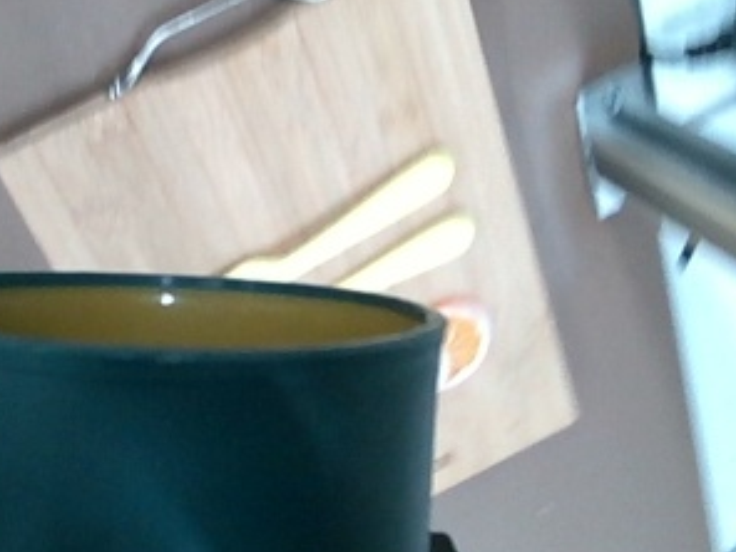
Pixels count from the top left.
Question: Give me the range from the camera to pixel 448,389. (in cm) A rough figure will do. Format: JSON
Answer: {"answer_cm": 59}

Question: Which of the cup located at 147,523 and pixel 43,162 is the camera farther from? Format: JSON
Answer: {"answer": "pixel 43,162"}

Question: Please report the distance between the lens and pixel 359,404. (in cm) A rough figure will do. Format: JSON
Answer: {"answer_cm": 11}

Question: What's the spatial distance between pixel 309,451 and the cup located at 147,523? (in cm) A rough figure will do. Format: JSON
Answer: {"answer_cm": 2}

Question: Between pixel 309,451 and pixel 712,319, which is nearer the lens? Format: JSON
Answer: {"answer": "pixel 309,451"}

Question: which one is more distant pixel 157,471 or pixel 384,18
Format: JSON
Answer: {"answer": "pixel 384,18"}

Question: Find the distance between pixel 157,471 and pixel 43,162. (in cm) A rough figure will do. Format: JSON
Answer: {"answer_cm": 36}

